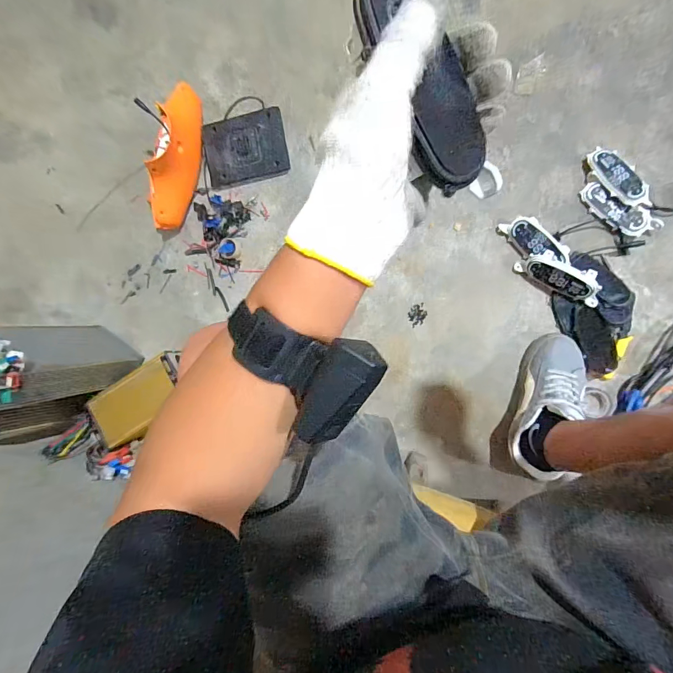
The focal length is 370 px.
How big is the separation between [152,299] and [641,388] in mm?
997

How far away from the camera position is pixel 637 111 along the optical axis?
0.694 meters

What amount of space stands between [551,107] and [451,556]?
2.623 feet

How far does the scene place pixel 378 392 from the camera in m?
0.750

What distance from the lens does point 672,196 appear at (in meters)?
0.675

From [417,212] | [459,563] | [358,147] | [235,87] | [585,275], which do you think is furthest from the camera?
[235,87]

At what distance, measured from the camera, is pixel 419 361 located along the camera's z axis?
740 mm

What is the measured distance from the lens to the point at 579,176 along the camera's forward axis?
0.697m

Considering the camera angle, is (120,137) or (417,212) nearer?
(417,212)

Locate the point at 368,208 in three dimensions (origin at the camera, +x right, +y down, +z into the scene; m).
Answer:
(0.019, -0.074, 0.214)

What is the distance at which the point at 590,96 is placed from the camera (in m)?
0.704

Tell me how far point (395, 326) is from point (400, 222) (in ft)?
1.730

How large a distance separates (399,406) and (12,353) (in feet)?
2.149

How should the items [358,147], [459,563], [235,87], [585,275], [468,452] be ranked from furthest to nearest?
[235,87], [468,452], [585,275], [459,563], [358,147]

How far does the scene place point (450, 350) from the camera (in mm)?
733

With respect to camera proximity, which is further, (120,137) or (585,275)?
(120,137)

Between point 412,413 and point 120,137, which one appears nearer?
point 412,413

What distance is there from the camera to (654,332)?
0.666 m

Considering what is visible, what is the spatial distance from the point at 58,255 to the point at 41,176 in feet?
0.605

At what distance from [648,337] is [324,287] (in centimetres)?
72.6

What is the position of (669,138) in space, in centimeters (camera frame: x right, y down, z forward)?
(61.3, -36.3, 67.7)

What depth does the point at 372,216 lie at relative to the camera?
217 millimetres

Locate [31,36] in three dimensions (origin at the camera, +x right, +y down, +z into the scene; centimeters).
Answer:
(-70.8, -69.7, 86.9)
